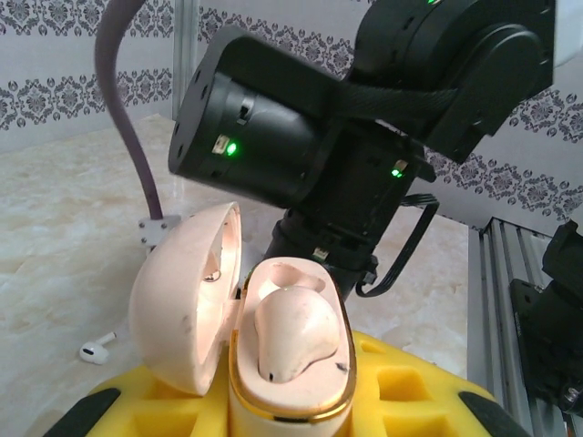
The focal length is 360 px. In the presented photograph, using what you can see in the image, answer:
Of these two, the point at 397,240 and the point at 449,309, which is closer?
the point at 449,309

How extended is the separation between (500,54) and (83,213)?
18.70 inches

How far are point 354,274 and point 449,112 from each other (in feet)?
0.312

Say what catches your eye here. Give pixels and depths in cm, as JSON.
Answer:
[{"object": "charging case", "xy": [273, 382], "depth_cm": 5.6}]

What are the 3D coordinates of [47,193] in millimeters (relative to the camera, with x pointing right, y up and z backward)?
(-323, 38, -483)

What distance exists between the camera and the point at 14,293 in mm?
334

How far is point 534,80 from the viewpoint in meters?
0.145

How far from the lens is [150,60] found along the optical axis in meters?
0.751

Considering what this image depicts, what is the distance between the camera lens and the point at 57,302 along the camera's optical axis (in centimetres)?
33.5

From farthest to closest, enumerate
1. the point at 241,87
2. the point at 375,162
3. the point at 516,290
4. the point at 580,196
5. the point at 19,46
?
the point at 580,196 > the point at 19,46 > the point at 516,290 > the point at 375,162 > the point at 241,87

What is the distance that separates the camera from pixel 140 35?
0.704m

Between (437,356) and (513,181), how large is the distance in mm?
433

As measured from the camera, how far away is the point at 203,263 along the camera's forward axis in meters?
0.062

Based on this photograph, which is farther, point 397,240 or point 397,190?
point 397,240

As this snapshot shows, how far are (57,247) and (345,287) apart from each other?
0.349 m

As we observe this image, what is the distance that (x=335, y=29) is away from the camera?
668 mm

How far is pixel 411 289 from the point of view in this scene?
0.450 metres

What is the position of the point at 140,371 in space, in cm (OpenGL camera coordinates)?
(-2.8, -2.9, -6.9)
